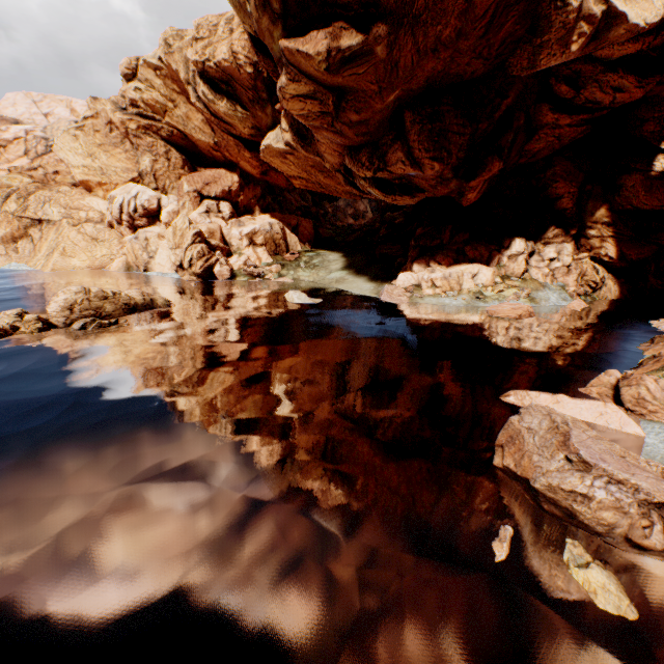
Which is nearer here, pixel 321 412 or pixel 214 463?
pixel 214 463

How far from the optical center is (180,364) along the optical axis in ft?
59.2

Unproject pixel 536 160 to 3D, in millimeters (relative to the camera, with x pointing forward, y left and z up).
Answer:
(40594, -25054, 20995)

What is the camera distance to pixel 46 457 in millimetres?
10672

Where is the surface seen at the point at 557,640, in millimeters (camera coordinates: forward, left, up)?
(6172, -4195, -5738)

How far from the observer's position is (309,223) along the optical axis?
61000 mm

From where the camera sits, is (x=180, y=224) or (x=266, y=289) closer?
(x=266, y=289)

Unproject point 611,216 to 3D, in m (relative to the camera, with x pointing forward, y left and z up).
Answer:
(36.81, -31.00, 12.83)

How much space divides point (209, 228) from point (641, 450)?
5099 cm

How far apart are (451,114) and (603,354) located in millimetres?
22628

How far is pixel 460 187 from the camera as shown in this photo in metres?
35.4

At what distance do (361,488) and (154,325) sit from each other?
845 inches

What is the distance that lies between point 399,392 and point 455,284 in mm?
24322

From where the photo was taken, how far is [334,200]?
73.4 metres

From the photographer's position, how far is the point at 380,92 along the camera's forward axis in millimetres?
25125

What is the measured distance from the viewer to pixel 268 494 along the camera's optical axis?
9406mm

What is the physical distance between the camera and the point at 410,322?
27.3 meters

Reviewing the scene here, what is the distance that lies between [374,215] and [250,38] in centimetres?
4793

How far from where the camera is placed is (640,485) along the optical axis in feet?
24.8

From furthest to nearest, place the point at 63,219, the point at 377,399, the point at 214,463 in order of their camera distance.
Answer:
the point at 63,219 > the point at 377,399 > the point at 214,463

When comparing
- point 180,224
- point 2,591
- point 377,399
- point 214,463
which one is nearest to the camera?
point 2,591

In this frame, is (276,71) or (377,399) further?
(276,71)

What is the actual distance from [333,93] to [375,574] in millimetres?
30176
